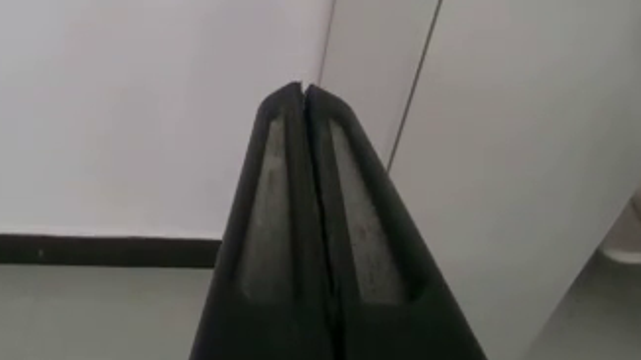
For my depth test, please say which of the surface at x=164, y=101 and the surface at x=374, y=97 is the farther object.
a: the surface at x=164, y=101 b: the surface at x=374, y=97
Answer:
a: the surface at x=164, y=101
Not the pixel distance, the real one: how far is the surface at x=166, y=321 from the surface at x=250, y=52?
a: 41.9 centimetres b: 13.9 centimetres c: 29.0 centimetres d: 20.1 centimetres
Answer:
a: 41.9 centimetres
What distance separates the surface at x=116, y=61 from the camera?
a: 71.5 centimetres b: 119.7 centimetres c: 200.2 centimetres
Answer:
a: 71.5 centimetres
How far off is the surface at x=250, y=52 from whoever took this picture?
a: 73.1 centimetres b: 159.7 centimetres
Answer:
a: 73.1 centimetres
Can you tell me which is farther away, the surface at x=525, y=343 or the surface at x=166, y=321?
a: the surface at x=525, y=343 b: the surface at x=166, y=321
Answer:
b: the surface at x=166, y=321
